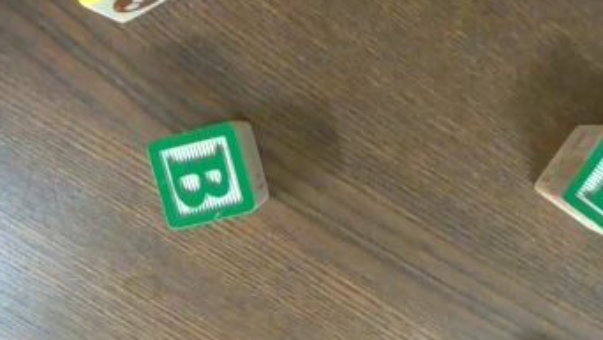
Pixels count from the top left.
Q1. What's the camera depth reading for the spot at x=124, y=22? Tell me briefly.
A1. Maybe 22.1 cm.

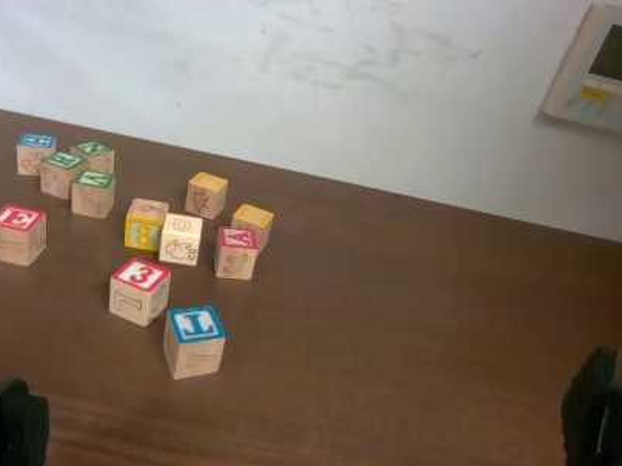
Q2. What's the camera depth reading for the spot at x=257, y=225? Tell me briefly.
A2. Maybe 43.1 cm.

